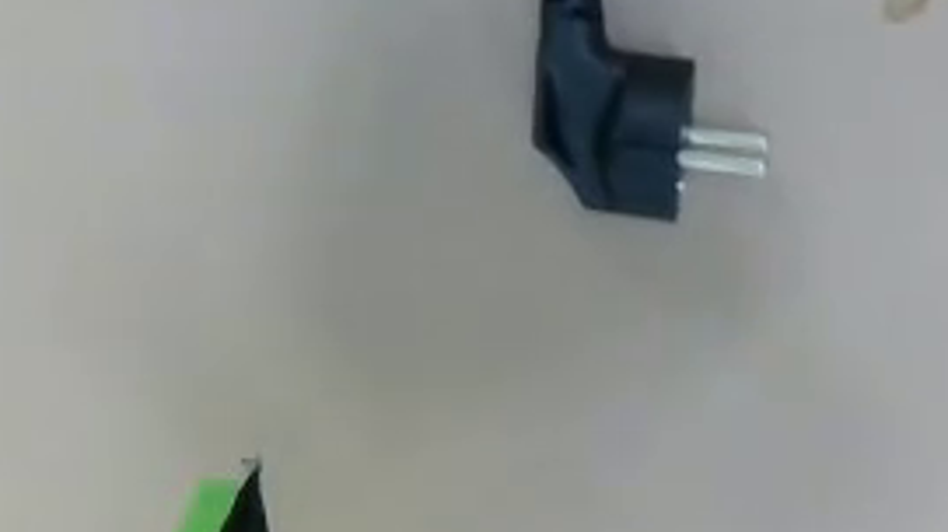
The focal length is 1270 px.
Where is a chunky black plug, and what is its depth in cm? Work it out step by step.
Location: (610, 124)
Opposite edges: (537, 142), (645, 52)
Span in the image = √((645 − 537)² + (142 − 52)²) = 141 px
Physical span ≈ 3.0 cm
Distance = focal length × physical span ÷ span in the image = 1270 × 3.0 ÷ 141 = 27.0 cm
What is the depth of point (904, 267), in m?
0.306
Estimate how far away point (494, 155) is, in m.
0.292
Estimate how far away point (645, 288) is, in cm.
29.9
